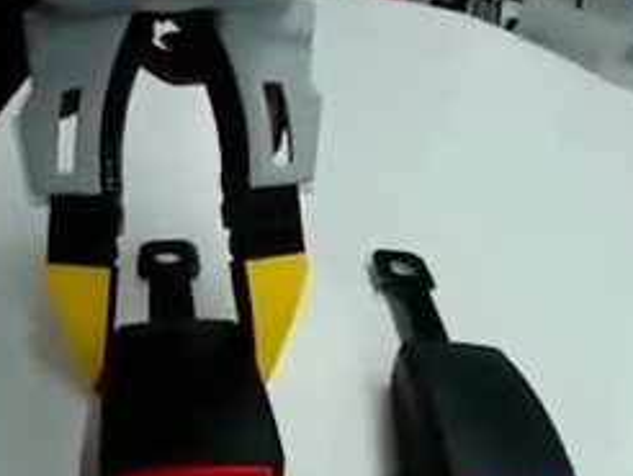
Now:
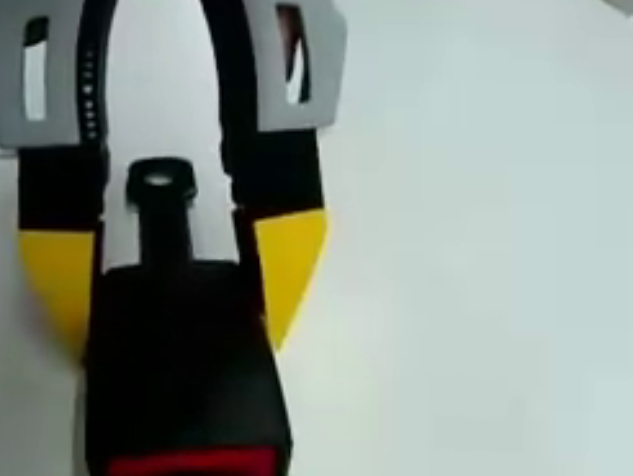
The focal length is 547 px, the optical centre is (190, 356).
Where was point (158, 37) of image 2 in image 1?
hidden
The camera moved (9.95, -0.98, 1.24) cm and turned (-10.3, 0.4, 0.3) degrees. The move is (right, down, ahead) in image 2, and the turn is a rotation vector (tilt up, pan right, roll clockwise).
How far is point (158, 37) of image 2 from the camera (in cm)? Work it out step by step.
Match in image 1: hidden, so can't triangulate
Estimated depth ≈ 33.9 cm
